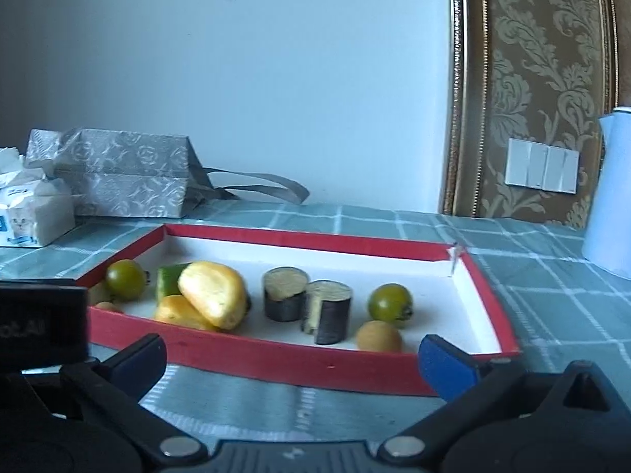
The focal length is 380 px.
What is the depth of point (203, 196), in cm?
60.8
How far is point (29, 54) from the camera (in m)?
0.761
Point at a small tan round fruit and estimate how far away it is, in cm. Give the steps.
Pixel: (375, 337)
Edges: (356, 335), (401, 337)
Apparent span = √((401 − 356)² + (337 − 335)²) = 45 px
Real span ≈ 2.9 cm
Distance = focal length × real span ÷ apparent span = 380 × 2.9 ÷ 45 = 24.5 cm
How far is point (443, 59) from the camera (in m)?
0.627
